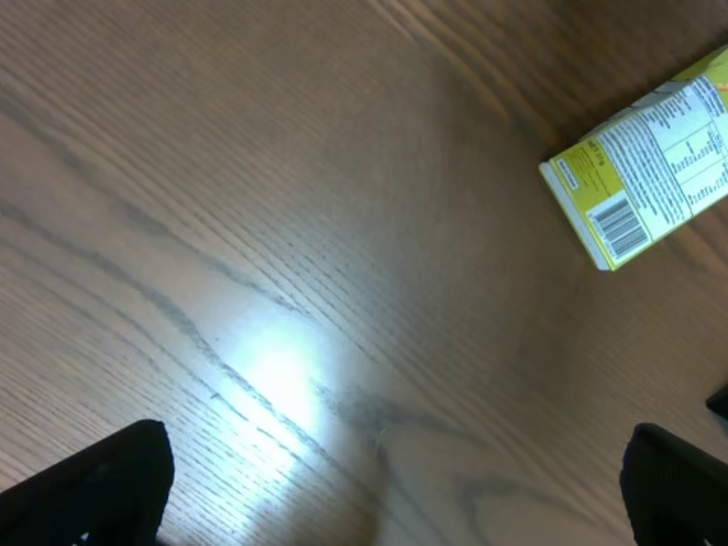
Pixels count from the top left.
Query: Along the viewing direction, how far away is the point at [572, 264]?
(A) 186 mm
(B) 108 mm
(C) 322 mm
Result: C
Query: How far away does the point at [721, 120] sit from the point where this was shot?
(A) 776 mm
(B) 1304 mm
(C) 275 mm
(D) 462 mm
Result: C
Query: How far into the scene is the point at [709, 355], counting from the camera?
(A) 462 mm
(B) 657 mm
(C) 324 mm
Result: C
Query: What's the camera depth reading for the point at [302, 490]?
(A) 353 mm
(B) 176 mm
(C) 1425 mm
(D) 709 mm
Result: A
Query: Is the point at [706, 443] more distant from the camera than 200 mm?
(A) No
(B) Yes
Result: B
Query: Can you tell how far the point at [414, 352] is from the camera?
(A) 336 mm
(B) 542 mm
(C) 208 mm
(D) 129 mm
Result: A
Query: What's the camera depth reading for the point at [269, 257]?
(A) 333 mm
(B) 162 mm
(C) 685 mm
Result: A
